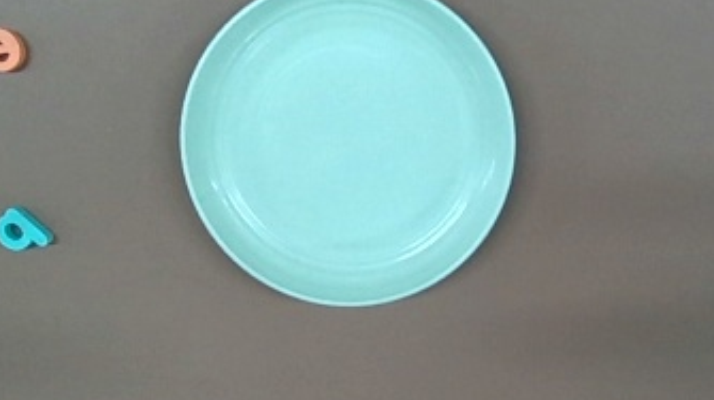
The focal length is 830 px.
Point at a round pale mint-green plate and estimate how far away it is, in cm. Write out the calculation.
Location: (348, 141)
Edge pixels: (182, 140), (514, 140)
Size in pixels = 514 - 182 = 332 px
Physical size ≈ 19.7 cm
Distance from the camera = focal length × physical size / size in pixels = 830 × 19.7 / 332 = 49.2 cm
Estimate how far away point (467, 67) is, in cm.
48.4
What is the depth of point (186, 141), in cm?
48.5
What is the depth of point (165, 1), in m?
0.487
